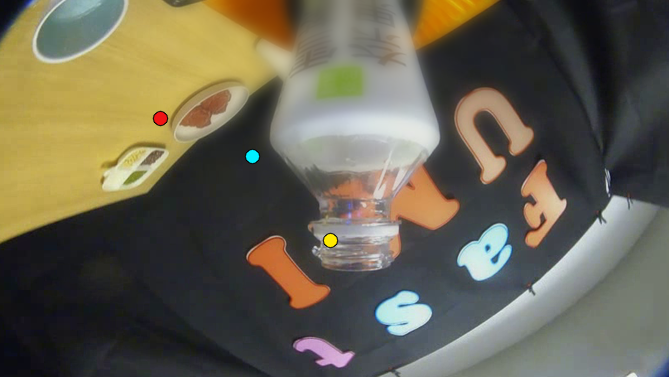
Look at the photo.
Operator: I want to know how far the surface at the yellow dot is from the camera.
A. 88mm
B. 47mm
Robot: A.
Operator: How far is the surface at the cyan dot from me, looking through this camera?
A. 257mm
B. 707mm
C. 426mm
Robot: B.
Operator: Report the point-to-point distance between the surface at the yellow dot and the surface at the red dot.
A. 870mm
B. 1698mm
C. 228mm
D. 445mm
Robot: D.
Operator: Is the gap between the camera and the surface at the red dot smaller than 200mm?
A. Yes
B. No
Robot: B.
